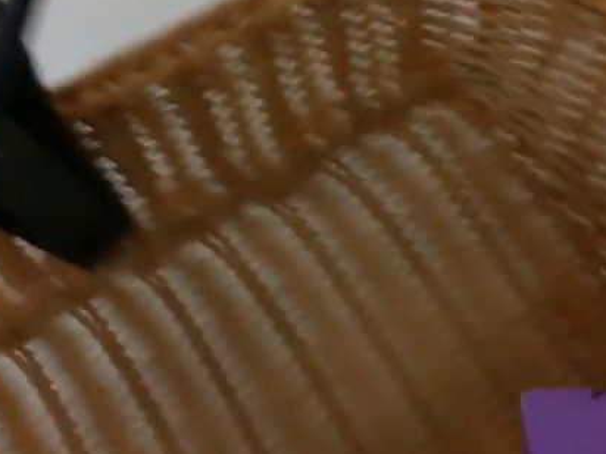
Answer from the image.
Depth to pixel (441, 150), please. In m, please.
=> About 0.396 meters.
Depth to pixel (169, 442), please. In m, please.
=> About 0.349 meters.
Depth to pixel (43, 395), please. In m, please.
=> About 0.359 meters.
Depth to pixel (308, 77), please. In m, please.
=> About 0.362 meters.
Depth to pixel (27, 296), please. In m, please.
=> About 0.366 meters.
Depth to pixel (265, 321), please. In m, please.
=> About 0.368 meters.
